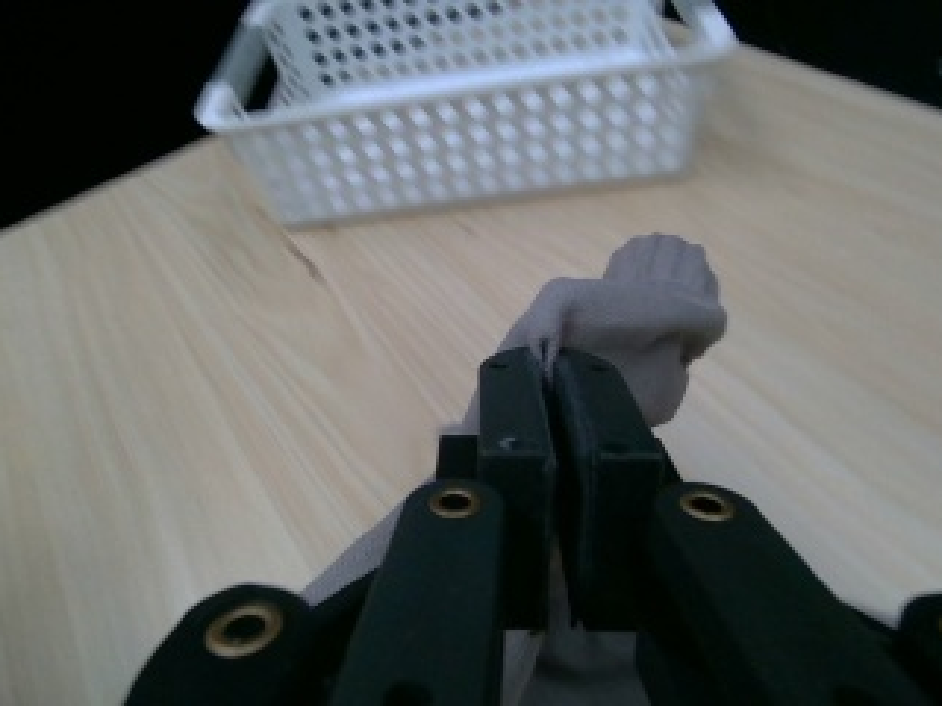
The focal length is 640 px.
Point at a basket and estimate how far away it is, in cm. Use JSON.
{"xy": [475, 119], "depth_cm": 31.8}
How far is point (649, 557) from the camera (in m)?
0.068
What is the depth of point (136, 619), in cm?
23.2
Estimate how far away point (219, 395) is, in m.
0.298
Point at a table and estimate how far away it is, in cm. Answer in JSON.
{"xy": [151, 442], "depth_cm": 28.5}
